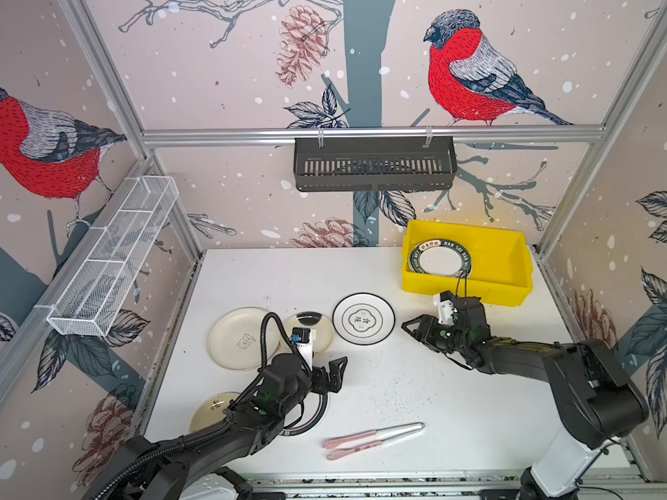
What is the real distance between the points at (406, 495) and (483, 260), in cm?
76.7
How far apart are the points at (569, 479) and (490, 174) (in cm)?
81.8
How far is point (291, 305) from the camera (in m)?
1.096
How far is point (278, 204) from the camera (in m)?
1.127
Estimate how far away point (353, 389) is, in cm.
92.9
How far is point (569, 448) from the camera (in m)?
0.552
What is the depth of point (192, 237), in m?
1.241
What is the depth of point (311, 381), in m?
0.766
